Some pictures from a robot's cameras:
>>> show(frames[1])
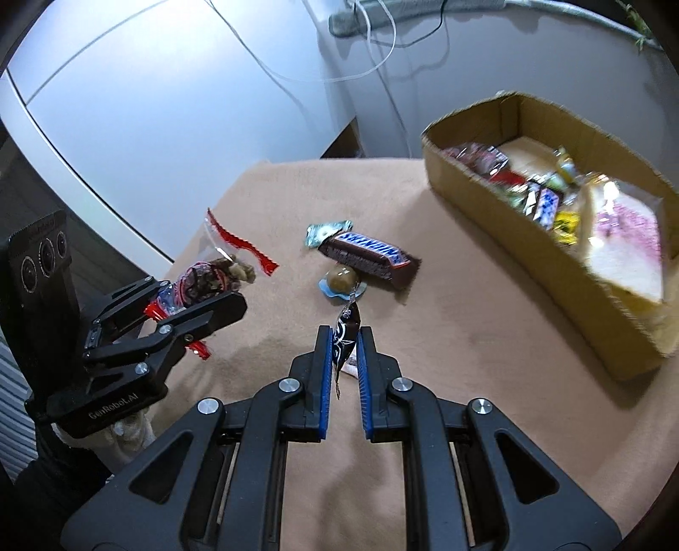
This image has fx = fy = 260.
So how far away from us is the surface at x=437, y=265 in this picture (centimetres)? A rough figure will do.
20 centimeters.
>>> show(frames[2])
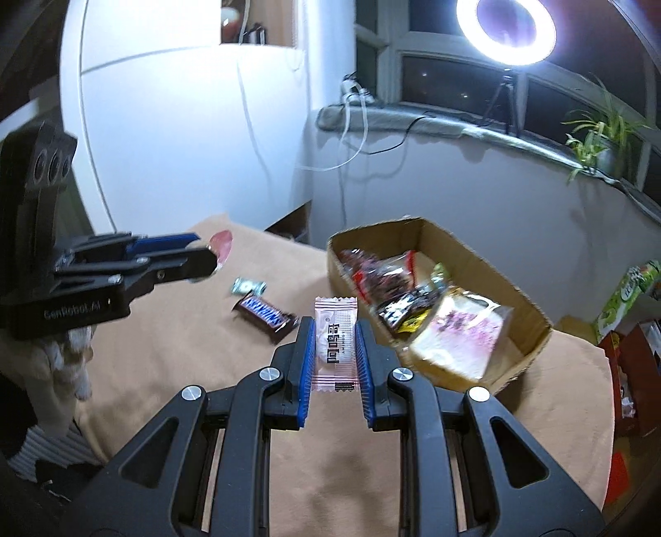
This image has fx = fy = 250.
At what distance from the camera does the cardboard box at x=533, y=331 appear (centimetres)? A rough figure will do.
22 centimeters.
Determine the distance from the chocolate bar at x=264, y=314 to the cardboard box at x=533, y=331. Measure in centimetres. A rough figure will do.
31 centimeters.
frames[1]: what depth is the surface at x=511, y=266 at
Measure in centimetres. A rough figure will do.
17 centimeters.
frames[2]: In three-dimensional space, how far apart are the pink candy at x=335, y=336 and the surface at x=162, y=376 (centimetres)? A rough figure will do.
24 centimeters.
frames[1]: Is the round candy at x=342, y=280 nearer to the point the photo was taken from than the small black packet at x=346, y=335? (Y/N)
N.
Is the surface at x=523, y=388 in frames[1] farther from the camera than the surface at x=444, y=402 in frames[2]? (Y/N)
Y.
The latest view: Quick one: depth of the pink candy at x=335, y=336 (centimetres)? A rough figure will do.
12 centimeters.
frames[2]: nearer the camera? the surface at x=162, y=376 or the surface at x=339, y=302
The surface at x=339, y=302.
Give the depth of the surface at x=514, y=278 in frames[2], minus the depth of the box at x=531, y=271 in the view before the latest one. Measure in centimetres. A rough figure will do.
46 centimeters.
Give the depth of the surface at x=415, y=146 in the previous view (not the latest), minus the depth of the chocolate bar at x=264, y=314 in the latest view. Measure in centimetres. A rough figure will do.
41 centimeters.
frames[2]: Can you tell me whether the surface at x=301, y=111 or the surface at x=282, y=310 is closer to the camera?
The surface at x=282, y=310.
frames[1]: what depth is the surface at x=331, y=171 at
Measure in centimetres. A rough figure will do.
32 centimeters.
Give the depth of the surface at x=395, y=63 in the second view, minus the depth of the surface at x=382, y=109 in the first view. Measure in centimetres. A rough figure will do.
40 centimeters.
